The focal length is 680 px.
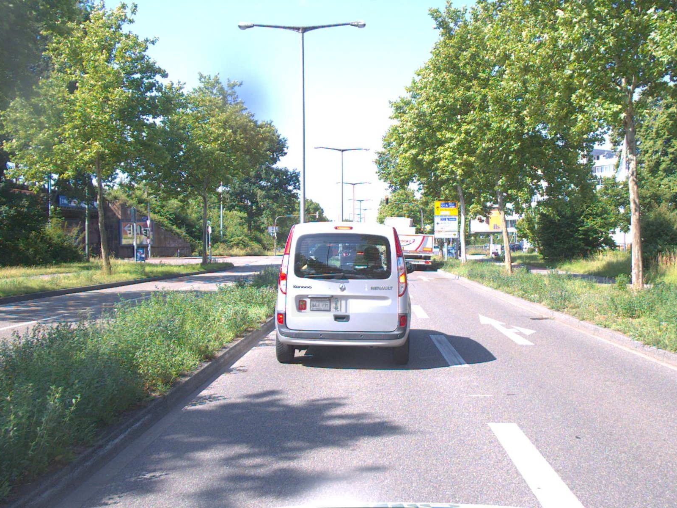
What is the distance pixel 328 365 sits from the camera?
864 cm

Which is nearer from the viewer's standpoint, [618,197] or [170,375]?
[170,375]

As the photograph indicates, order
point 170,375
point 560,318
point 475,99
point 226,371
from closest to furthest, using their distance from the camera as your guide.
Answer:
point 170,375 < point 226,371 < point 560,318 < point 475,99

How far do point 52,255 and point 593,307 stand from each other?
4226 centimetres

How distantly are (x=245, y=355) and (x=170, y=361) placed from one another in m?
2.37

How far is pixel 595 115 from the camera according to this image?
13.5m

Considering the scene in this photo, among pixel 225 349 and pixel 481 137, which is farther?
pixel 481 137

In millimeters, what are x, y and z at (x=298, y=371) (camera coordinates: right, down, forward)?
(-483, 1347, 8309)

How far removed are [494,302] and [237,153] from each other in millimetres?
29607

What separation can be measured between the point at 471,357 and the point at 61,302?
13.0 m

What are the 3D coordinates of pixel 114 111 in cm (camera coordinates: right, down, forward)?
(-873, -529, 2709)

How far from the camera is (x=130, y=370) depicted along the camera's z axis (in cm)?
604

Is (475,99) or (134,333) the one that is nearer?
(134,333)

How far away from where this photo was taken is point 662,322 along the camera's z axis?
35.8ft

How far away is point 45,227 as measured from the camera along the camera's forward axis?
139 ft

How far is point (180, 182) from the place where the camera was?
5002 cm

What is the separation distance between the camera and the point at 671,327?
31.7 feet

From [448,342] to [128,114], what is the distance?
23.3 metres

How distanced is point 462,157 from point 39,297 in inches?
1073

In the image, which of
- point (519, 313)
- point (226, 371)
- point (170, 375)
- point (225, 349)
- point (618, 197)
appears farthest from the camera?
point (618, 197)

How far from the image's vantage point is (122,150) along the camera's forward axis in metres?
30.8

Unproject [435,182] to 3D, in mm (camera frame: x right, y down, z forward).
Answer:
(8131, -5751, 57024)

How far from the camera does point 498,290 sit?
73.1 ft
